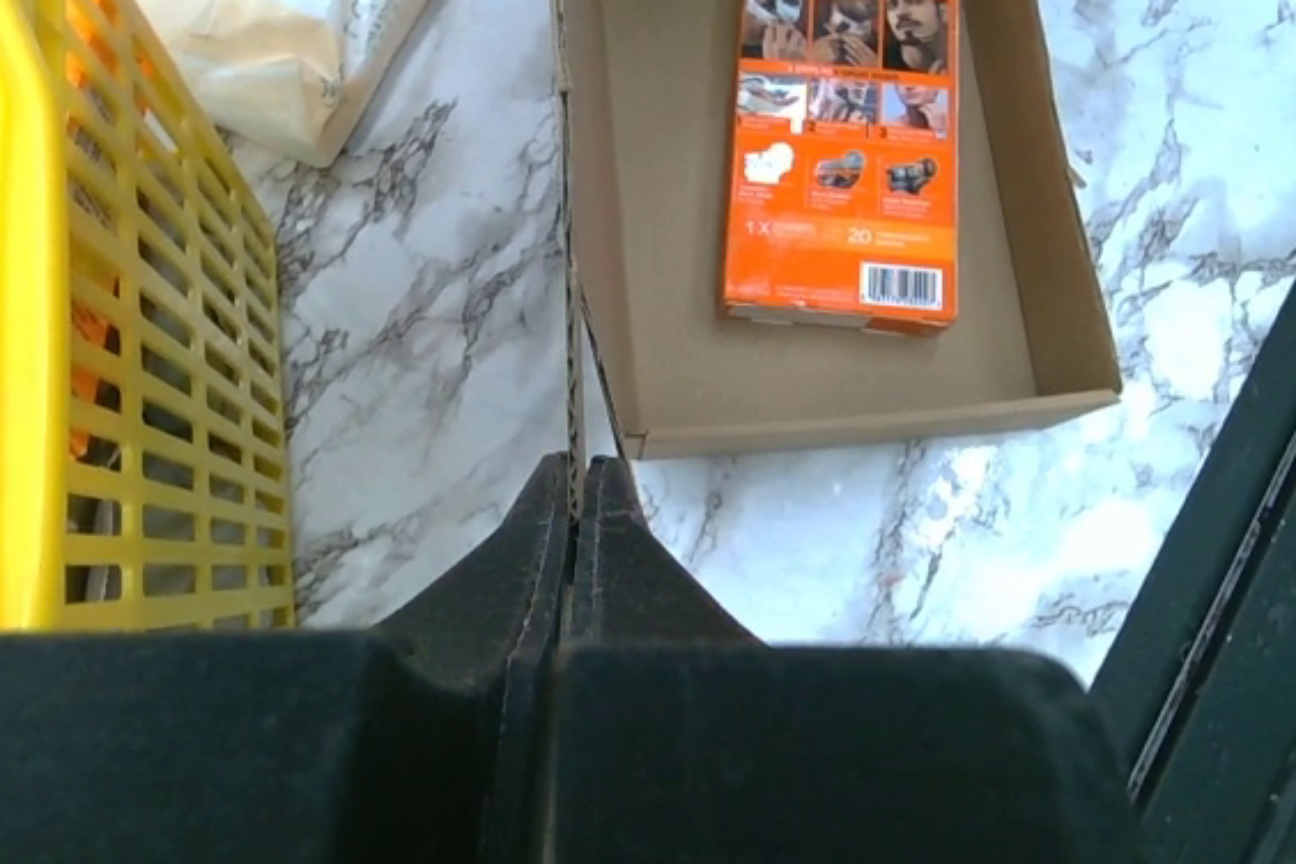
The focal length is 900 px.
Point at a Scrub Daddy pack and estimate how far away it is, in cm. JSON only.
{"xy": [842, 189], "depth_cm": 39.1}
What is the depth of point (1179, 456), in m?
0.390
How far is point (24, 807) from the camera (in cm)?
3.0
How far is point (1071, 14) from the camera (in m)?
0.440
